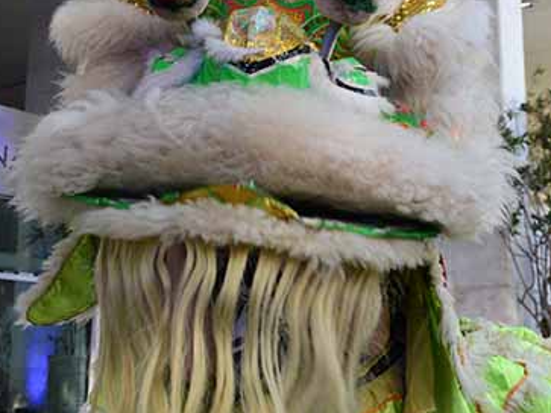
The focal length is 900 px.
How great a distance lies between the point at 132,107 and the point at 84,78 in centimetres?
31

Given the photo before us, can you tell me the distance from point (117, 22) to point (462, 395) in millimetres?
771

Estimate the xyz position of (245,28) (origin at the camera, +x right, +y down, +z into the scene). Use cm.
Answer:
(-4, -25, 124)

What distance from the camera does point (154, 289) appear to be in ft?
3.71

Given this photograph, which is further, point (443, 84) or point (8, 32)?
point (8, 32)

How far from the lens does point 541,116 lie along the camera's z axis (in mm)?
6674

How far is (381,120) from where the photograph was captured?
1.14 m

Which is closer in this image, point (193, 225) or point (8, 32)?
point (193, 225)

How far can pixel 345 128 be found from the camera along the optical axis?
108 cm

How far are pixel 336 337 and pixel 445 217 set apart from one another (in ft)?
0.67

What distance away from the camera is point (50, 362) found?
8.13 metres

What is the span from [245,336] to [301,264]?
11 cm

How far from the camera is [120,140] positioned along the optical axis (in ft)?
3.60

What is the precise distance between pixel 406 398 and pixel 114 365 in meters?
0.42

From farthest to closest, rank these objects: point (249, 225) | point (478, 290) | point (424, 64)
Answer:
1. point (478, 290)
2. point (424, 64)
3. point (249, 225)

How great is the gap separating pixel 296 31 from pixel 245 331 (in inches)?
17.0

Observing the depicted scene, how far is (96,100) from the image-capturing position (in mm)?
1213

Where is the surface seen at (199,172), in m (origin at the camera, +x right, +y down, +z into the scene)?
(-0.09, -0.04, 1.07)

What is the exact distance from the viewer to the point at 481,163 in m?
1.21

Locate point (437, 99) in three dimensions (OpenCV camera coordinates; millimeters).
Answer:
(237, -157, 1314)

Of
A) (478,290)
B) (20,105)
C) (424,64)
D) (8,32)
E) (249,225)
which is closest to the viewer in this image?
(249,225)

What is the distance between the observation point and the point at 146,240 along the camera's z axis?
3.69 feet

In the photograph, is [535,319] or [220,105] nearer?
[220,105]
